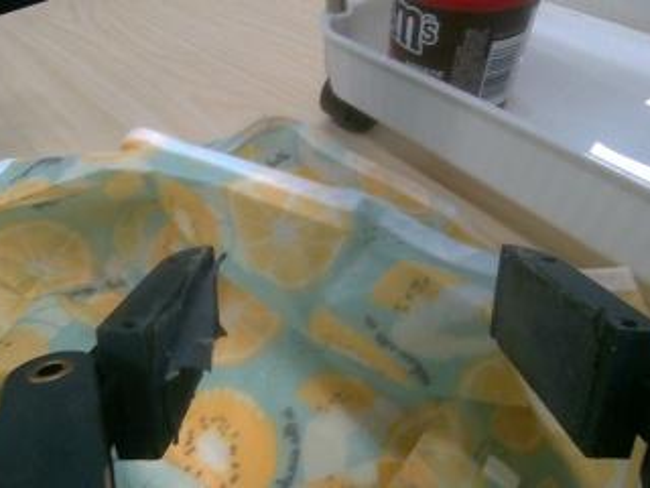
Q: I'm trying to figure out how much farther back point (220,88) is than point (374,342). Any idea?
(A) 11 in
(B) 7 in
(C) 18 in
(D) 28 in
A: (B)
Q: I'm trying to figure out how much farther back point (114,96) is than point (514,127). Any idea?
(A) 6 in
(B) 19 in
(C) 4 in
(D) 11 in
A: (A)
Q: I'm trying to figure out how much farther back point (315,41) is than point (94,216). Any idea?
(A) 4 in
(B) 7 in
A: (B)
